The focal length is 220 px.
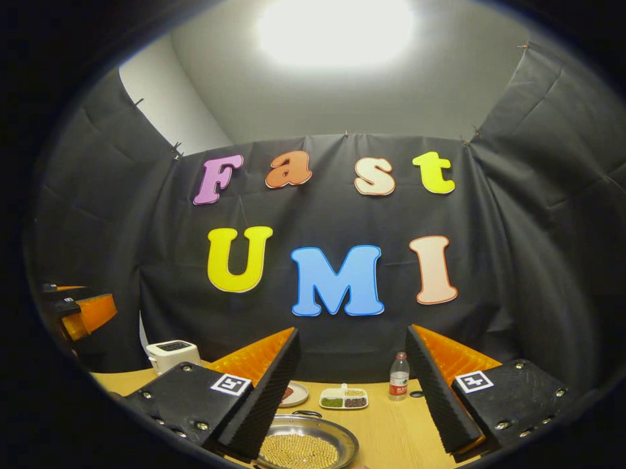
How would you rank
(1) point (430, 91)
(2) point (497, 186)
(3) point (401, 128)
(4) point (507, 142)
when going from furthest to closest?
(3) point (401, 128), (1) point (430, 91), (2) point (497, 186), (4) point (507, 142)

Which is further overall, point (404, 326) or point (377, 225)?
point (377, 225)

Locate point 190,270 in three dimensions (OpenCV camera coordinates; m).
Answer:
(-0.604, 0.186, 0.901)

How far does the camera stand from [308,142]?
42.32 inches

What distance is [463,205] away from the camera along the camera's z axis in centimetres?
76.5

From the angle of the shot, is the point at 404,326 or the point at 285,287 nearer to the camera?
the point at 404,326

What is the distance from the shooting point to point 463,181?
79.9 cm

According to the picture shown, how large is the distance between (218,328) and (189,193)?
76.6cm

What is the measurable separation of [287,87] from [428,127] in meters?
1.58

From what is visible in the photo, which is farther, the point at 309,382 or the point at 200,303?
the point at 200,303

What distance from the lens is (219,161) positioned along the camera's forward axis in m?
1.04

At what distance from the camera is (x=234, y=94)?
1.70 m

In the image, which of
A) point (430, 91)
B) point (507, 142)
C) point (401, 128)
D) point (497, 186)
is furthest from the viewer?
point (401, 128)

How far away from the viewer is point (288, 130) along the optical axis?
2228mm

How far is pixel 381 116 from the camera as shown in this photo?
1.84m

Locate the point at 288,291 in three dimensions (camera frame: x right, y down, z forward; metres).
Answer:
(-0.104, 0.253, 0.812)

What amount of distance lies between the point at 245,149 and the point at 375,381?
1.41 metres

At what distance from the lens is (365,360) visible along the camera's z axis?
657 millimetres

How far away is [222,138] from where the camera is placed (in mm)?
2152

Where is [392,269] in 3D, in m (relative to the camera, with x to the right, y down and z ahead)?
(0.300, 0.150, 0.761)

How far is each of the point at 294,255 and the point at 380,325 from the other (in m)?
0.46

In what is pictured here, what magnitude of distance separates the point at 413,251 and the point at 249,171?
2.965 feet

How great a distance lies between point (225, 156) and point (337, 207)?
28.50 inches
